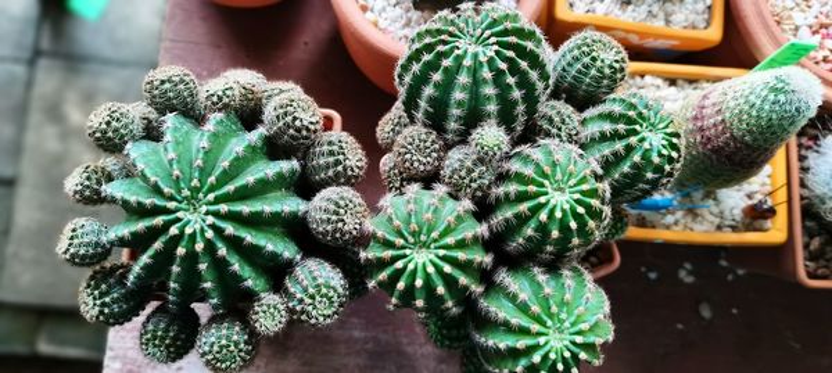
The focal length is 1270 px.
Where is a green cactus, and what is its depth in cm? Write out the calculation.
Position in the image: (207, 211)
Edges: (168, 115), (241, 294)
Span in pixels = sqrt((241 - 168)^2 + (294 - 115)^2) = 193 px
Physical span ≈ 8.6 cm
Depth = focal length * physical span / span in pixels = 1270 * 8.6 / 193 = 56.6 cm
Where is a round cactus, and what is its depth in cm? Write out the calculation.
Position in the image: (426, 251)
Edges: (398, 194), (455, 312)
Span in pixels = sqrt((455 - 398)^2 + (312 - 194)^2) = 131 px
Physical span ≈ 5.7 cm
Depth = focal length * physical span / span in pixels = 1270 * 5.7 / 131 = 55.3 cm
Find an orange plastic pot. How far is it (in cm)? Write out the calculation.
Position in the image: (775, 178)
Edges: (676, 64), (742, 246)
Span in pixels = sqrt((742 - 676)^2 + (246 - 64)^2) = 194 px
Physical span ≈ 10.5 cm
Depth = focal length * physical span / span in pixels = 1270 * 10.5 / 194 = 68.7 cm
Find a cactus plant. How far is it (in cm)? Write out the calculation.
Position in the image: (743, 125)
Edges: (676, 179), (813, 75)
Span in pixels = sqrt((813 - 676)^2 + (179 - 75)^2) = 172 px
Physical span ≈ 8.5 cm
Depth = focal length * physical span / span in pixels = 1270 * 8.5 / 172 = 62.8 cm
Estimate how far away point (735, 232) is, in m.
0.70
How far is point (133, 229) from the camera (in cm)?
56.0
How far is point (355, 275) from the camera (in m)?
0.62
